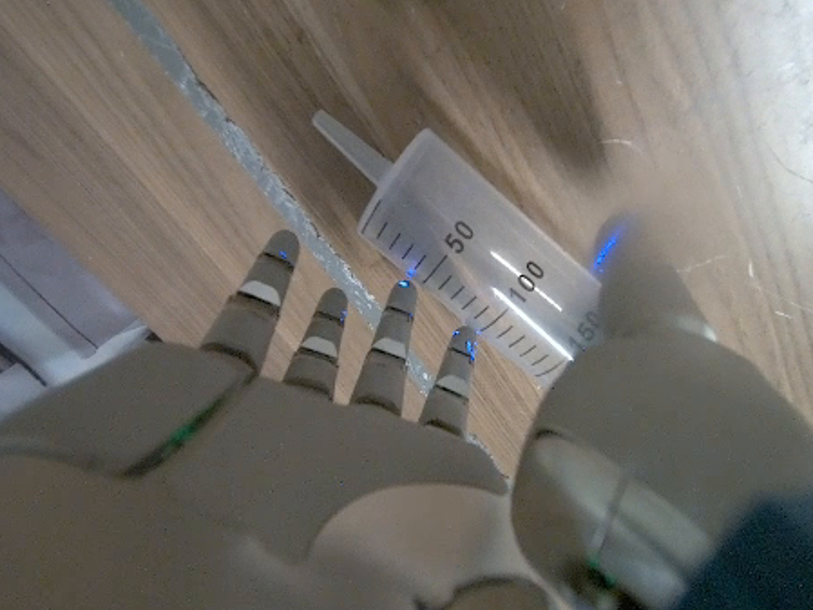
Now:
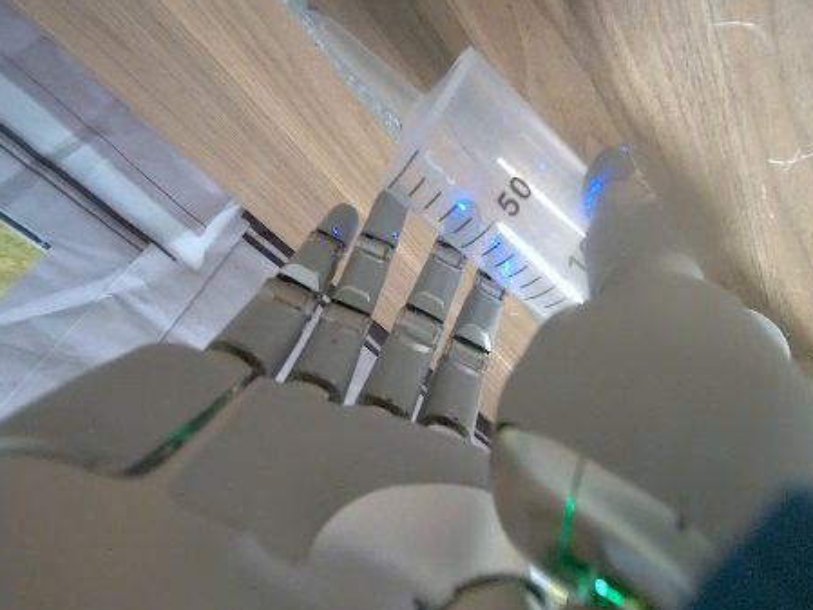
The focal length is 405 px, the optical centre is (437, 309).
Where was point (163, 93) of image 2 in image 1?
[73, 204]
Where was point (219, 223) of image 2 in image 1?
[116, 345]
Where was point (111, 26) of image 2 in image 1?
[25, 136]
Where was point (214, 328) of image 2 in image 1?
hidden
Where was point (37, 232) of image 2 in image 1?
out of view
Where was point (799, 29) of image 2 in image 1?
[669, 148]
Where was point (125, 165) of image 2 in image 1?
[10, 276]
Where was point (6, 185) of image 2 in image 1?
out of view
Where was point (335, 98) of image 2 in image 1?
[252, 209]
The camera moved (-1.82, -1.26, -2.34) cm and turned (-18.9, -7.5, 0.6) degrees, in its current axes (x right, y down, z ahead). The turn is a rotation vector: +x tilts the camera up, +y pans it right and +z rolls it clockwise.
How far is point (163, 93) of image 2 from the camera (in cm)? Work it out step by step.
In image 1: (73, 204)
Lens distortion: small, but non-square pixels can throw off triangulation
Estimated depth ≈ 31.8 cm
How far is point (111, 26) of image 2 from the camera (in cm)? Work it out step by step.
In image 1: (25, 136)
Lens distortion: small, but non-square pixels can throw off triangulation
Estimated depth ≈ 27.9 cm
